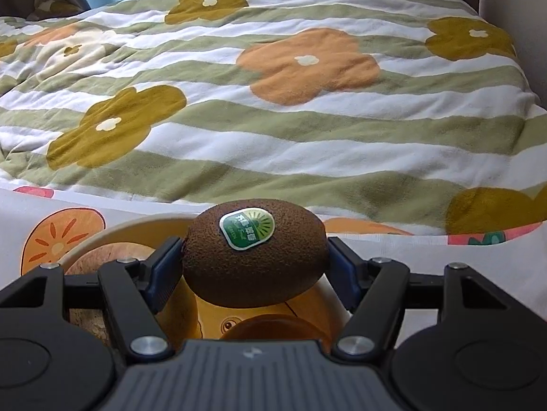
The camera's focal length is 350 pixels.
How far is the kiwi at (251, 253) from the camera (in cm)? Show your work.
Real span ≈ 5.2 cm
Endpoints: (183, 260), (327, 246)
Span in the image = √((327 − 183)² + (260 − 246)²) = 145 px
Depth = focal length × real span / span in the image = 350 × 5.2 / 145 = 12.6 cm
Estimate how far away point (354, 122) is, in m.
0.55
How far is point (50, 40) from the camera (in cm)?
97.7
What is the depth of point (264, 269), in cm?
11.5
